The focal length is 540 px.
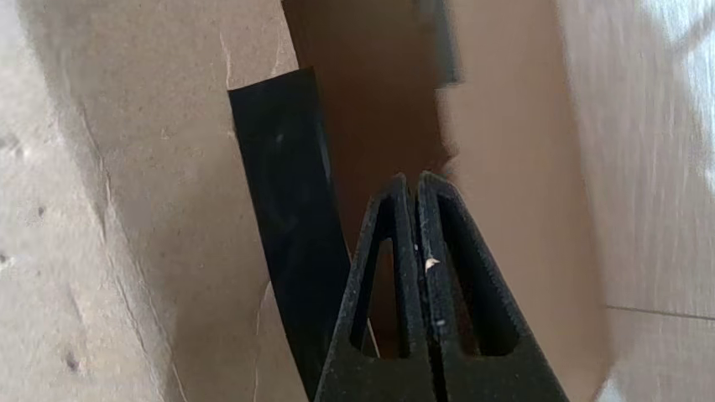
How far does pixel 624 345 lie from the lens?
0.316 m

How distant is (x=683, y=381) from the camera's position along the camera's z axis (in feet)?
0.991

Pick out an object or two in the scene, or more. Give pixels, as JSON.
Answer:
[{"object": "dark tape strip", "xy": [286, 191]}]

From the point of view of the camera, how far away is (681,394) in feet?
1.002

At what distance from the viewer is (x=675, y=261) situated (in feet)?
0.926

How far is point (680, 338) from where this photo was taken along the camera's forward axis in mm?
295
